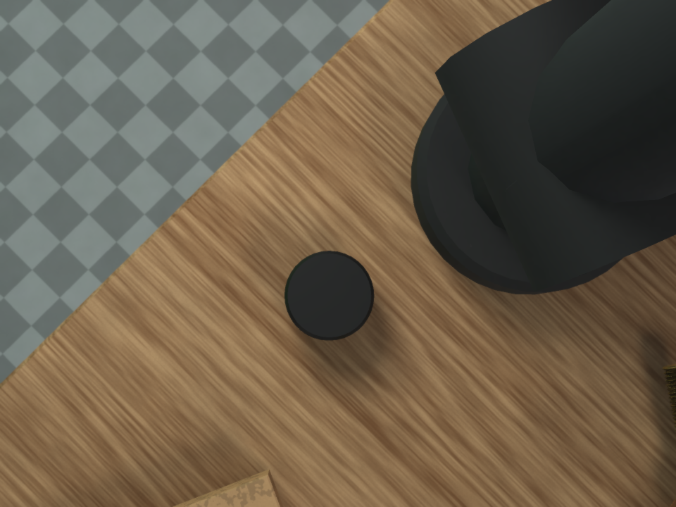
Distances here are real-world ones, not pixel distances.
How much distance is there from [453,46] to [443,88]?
0.421ft

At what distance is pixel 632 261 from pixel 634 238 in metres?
0.163

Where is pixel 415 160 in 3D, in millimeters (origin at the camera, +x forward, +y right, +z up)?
(519, 35, 42)

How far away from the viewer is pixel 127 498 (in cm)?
52.8

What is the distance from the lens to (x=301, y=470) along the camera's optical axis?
0.531m

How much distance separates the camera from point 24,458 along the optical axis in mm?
527

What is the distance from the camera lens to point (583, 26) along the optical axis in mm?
371

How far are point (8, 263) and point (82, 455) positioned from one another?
0.658 m

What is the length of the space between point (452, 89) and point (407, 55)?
5.21 inches

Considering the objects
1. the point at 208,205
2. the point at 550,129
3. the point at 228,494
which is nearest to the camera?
the point at 550,129

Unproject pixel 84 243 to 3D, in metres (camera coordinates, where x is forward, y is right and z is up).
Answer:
(1.150, -0.256, 0.010)

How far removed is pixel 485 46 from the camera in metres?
0.399

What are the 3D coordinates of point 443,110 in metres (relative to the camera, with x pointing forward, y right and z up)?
(0.511, 0.048, 0.064)

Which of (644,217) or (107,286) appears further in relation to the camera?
(107,286)

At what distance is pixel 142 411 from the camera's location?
0.531 meters

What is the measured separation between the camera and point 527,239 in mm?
412

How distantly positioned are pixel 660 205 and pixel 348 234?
0.611ft

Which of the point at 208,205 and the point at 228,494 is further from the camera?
the point at 208,205

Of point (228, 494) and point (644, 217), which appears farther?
point (228, 494)

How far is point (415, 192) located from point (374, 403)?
10.1 cm

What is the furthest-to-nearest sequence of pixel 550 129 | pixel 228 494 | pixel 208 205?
pixel 208 205
pixel 228 494
pixel 550 129

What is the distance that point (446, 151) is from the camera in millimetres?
510

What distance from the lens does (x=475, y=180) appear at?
1.629 ft
